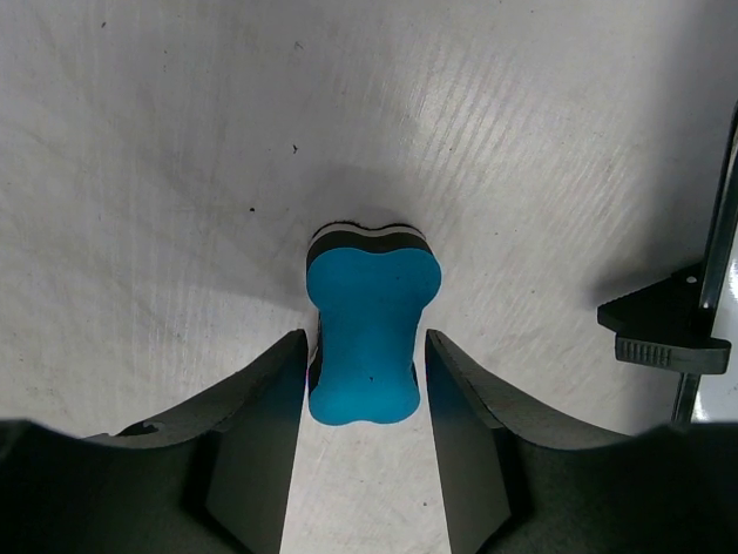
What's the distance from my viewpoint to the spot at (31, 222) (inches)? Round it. About 5 inches
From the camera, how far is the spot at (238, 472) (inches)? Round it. About 3 inches
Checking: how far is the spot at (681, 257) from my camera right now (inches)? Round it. About 6 inches
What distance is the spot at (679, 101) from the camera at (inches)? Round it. About 5 inches
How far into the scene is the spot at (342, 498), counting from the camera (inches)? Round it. About 9 inches
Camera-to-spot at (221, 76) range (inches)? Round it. About 5 inches
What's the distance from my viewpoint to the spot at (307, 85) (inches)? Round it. About 5 inches
